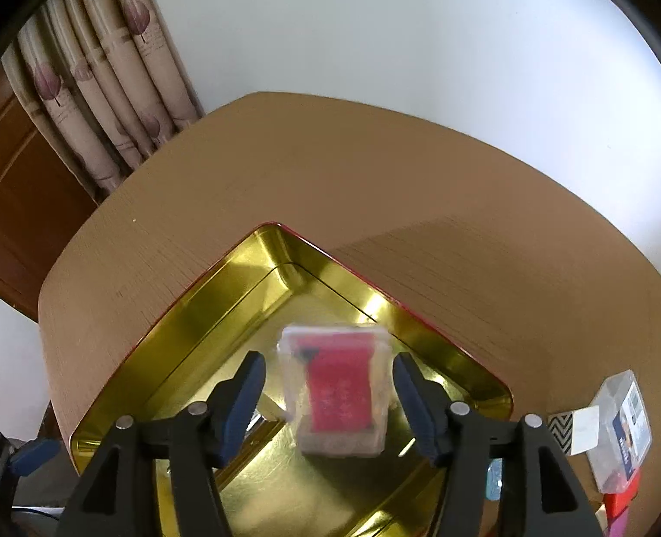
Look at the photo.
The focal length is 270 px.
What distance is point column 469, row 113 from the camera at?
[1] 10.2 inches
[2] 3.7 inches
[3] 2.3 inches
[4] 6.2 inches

[1] 10.2 inches

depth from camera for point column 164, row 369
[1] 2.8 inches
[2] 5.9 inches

[2] 5.9 inches

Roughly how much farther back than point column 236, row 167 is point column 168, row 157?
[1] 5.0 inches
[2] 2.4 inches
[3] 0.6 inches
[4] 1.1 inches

[2] 2.4 inches

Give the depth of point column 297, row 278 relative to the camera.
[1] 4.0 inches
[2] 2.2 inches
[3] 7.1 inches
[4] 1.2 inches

[3] 7.1 inches

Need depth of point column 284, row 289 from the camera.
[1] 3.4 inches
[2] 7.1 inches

[2] 7.1 inches

